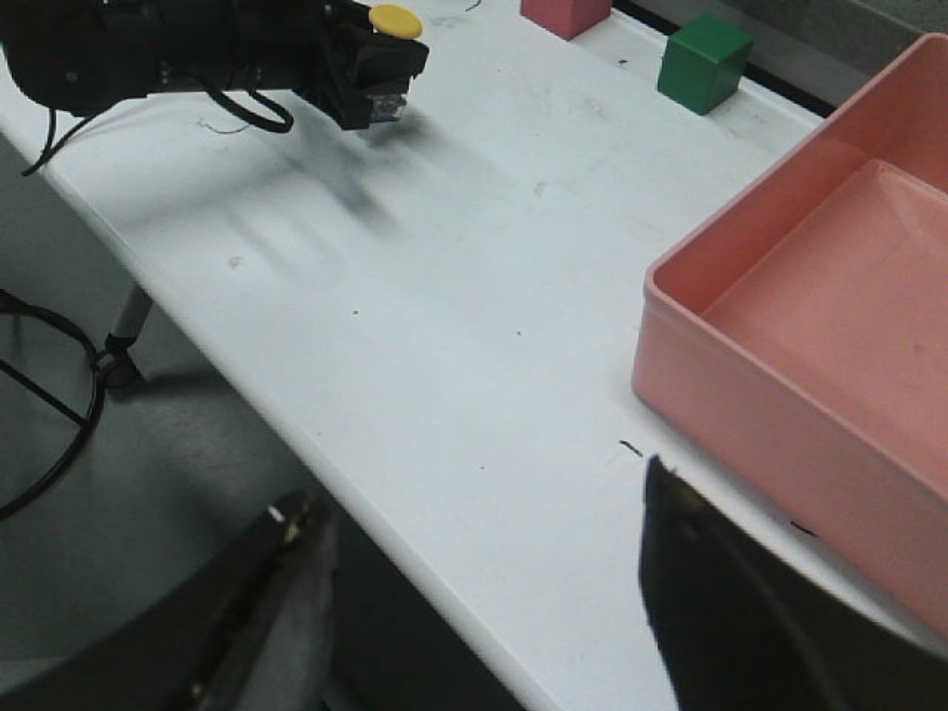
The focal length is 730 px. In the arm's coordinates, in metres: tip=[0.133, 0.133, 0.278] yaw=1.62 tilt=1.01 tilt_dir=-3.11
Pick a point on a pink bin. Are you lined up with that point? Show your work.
Pink bin: at (794, 336)
Where the gripper would land if it went straight down: below the image
Gap right in the image ≈ 0.204 m
Gap up in the image ≈ 0.230 m
Image right, in the arm's axes = (cos(yaw), sin(yaw)) = (cos(1.62), sin(1.62)) = (-0.049, 0.999)
Image up, in the arm's axes = (-sin(yaw), cos(yaw)) = (-0.999, -0.049)
Move = gap right × image right + gap up × image up = 0.204 × (-0.049, 0.999) + 0.230 × (-0.999, -0.049) = (-0.240, 0.193) m
New position = tip + move = (0.133, 0.133) + (-0.240, 0.193) = (-0.107, 0.326) m
Distance to move = √((-0.240)² + 0.193²) = 0.308 m
Lined up (within 0.02 m)? 0.308 ≥ 0.02, so no
